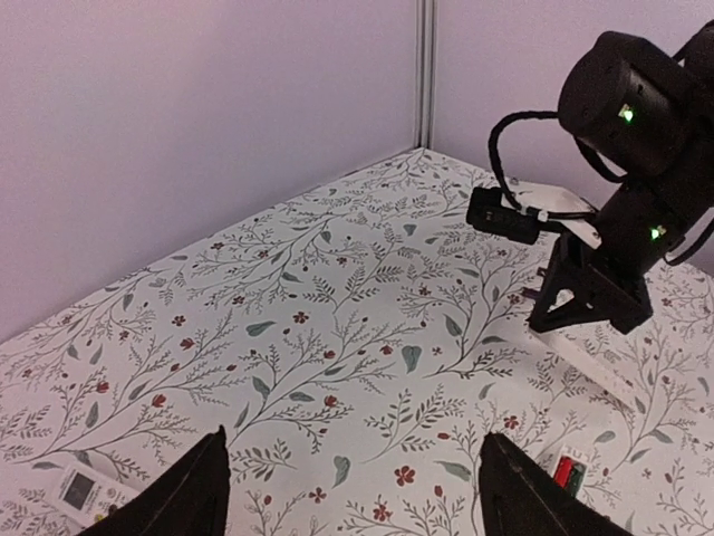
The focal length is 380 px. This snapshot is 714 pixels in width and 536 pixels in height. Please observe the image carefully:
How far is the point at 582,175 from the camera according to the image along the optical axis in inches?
23.93

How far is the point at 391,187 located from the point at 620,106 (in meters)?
0.506

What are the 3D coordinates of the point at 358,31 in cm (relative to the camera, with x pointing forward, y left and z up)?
(58.2, -0.9, 40.4)

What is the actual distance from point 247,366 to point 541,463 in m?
0.281

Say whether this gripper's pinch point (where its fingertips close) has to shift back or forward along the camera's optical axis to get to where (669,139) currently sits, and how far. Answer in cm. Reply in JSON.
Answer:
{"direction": "forward", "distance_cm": 4.9}

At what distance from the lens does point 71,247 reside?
15.82 inches

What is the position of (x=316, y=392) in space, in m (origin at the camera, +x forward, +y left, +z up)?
(0.327, 0.033, -0.116)

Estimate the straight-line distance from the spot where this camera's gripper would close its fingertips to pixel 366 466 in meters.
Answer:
0.207

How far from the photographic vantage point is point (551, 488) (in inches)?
2.45

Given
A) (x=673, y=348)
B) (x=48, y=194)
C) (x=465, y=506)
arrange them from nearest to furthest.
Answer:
(x=465, y=506) → (x=673, y=348) → (x=48, y=194)

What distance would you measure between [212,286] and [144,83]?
0.893 ft

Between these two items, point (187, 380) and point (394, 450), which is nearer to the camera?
point (394, 450)

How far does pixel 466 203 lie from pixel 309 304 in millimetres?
323

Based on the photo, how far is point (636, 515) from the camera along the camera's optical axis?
0.661 ft

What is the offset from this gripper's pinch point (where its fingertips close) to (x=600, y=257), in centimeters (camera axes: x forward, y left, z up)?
(11.9, -16.1, 5.6)

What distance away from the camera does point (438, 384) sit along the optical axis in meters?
0.330

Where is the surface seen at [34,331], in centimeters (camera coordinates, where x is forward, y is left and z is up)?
(37.7, 42.5, -9.0)

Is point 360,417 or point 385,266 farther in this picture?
point 385,266

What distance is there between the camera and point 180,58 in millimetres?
405

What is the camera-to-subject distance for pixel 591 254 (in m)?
0.211

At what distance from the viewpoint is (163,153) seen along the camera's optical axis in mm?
448

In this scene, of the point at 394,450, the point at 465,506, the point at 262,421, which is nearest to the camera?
the point at 465,506

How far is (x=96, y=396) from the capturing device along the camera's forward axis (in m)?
0.312

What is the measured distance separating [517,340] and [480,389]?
77 millimetres

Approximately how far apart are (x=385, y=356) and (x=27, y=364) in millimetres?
431

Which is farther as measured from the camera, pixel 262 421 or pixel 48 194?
pixel 48 194

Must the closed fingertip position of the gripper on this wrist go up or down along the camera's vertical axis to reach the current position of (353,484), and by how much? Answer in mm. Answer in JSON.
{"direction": "down", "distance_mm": 117}
